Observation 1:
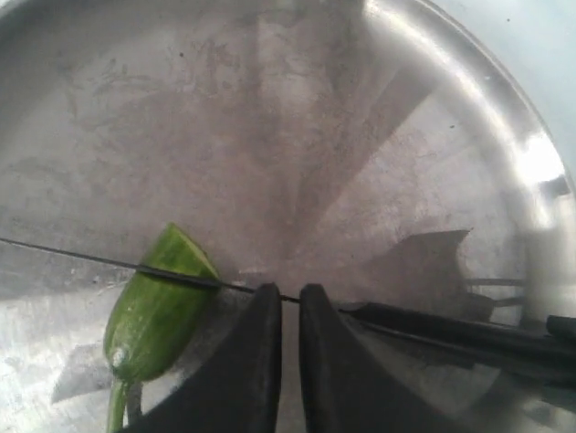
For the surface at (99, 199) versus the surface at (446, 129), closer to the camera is the surface at (99, 199).
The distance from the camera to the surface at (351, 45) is 20.0cm.
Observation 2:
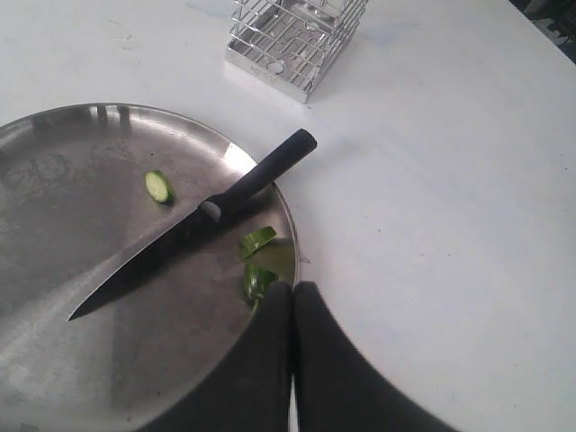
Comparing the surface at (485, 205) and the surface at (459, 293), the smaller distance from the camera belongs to the surface at (459, 293).
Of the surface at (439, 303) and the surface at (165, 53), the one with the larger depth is the surface at (165, 53).
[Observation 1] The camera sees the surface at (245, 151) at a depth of 17.9cm.
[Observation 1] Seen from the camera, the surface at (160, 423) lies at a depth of 6.3cm.
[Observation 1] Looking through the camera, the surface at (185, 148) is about 17.3cm away.
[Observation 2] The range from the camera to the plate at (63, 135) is 34.9cm.
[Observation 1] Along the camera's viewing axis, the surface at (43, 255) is 15.3cm out.
